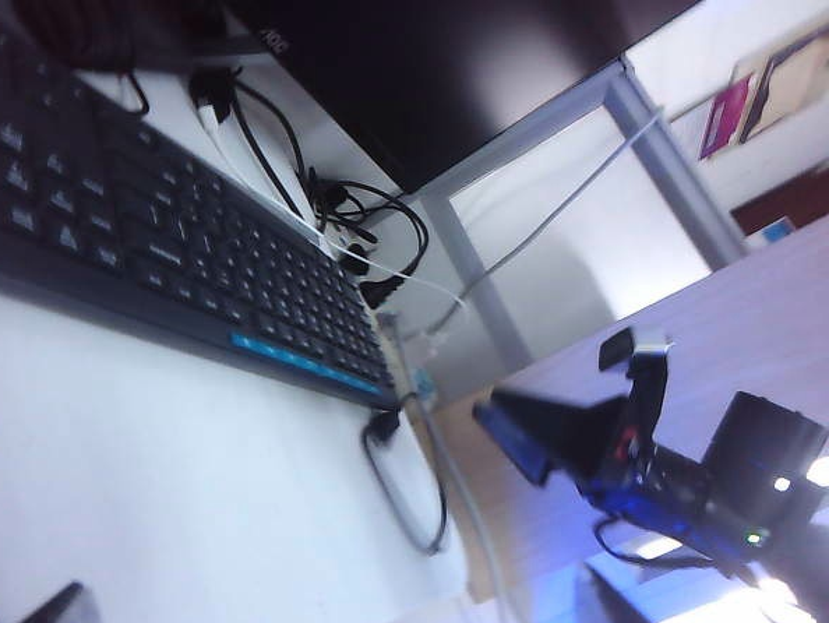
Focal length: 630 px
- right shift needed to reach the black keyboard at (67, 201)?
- no
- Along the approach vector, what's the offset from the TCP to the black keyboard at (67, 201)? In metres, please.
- ~0.182 m
